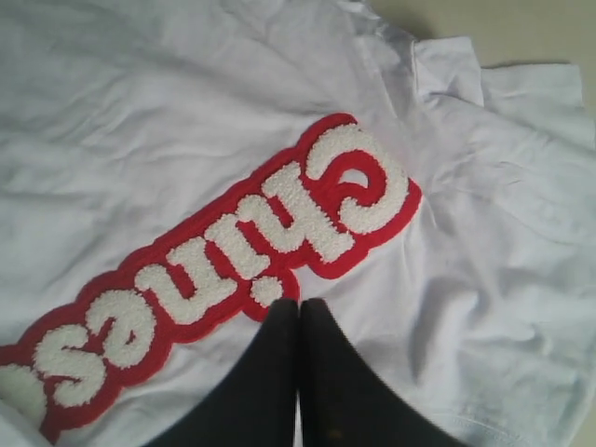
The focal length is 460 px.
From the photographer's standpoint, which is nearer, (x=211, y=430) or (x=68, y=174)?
(x=211, y=430)

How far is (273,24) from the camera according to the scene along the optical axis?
1.044 feet

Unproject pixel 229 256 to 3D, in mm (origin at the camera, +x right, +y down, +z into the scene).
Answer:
(-40, 32, 277)

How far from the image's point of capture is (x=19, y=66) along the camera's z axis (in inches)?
11.60

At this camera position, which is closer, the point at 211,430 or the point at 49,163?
the point at 211,430

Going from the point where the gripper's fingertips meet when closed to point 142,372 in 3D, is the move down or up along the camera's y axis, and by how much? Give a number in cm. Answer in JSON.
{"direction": "down", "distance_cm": 5.9}

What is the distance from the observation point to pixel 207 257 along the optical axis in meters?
0.276

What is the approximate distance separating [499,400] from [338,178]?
0.162 meters

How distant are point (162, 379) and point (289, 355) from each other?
19.8cm

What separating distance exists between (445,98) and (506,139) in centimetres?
4.8

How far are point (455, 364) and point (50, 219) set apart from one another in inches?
10.03

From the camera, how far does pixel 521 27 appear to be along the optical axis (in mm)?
334

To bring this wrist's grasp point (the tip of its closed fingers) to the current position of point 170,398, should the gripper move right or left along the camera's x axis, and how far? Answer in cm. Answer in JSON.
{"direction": "left", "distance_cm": 7.1}

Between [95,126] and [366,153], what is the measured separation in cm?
17.2

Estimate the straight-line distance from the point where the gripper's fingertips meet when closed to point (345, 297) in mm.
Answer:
162

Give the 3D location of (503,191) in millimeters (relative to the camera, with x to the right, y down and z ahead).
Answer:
(134, -8, 300)

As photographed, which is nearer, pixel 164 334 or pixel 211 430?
pixel 211 430

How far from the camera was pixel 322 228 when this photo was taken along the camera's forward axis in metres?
0.284

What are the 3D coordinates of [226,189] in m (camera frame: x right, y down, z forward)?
(-0.043, -0.009, 0.285)

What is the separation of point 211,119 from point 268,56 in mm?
60

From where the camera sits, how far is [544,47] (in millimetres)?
333

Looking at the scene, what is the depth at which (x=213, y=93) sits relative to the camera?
0.301 metres

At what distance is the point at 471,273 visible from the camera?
0.286 metres

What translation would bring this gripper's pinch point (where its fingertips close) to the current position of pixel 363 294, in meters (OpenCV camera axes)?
(0.039, 0.021, 0.159)

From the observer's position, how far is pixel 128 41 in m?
0.305
